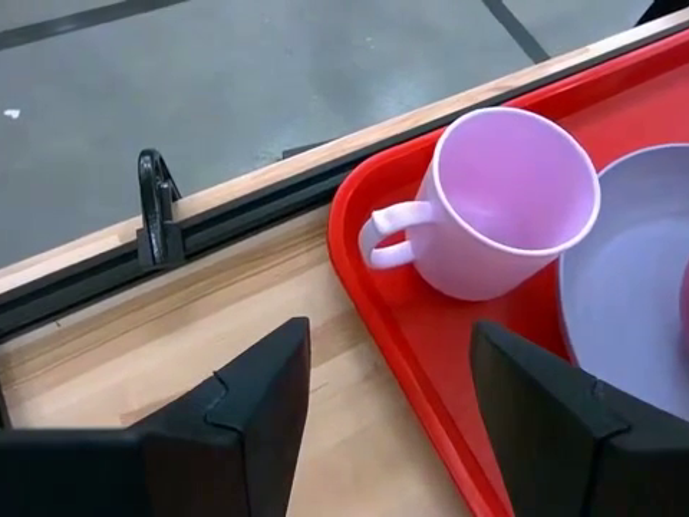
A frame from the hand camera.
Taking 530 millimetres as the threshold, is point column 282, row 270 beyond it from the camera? nope
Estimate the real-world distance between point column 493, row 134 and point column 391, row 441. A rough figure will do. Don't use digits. one hundred eighty-four millimetres
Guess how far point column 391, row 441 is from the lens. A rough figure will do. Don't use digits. two hundred sixty-seven millimetres
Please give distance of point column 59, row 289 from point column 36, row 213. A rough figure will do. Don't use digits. one thousand one hundred fifty-five millimetres
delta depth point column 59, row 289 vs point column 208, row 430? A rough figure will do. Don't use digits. two hundred eighteen millimetres
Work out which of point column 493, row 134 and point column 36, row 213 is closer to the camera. point column 493, row 134
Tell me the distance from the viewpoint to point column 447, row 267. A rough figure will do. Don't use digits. two hundred sixty-one millimetres
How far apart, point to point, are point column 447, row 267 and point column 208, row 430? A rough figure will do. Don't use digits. two hundred sixteen millimetres
